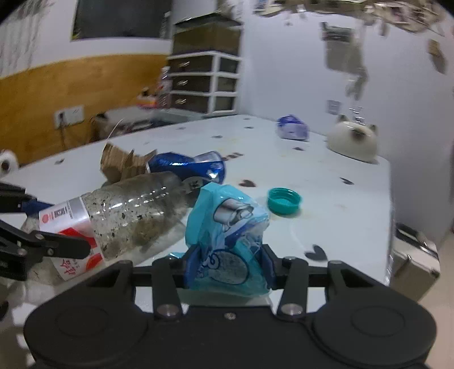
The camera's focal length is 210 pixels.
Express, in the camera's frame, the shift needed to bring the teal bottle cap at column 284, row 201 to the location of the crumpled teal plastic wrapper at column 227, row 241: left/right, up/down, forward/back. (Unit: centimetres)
left: 7.9 cm; down: 2.0 cm; back: 18.0 cm
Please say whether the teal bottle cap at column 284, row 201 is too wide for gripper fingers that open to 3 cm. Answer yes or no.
yes
